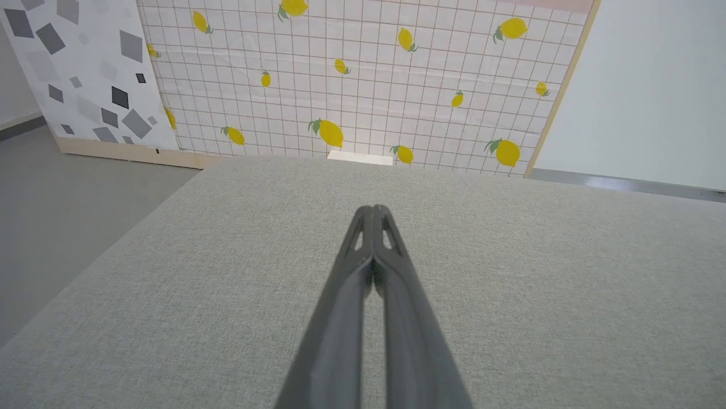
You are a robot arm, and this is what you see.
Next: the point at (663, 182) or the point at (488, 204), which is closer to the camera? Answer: point at (488, 204)
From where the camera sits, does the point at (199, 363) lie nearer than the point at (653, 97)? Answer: yes
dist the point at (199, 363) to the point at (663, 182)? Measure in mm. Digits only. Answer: 1660
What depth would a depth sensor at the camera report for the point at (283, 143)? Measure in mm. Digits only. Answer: 961
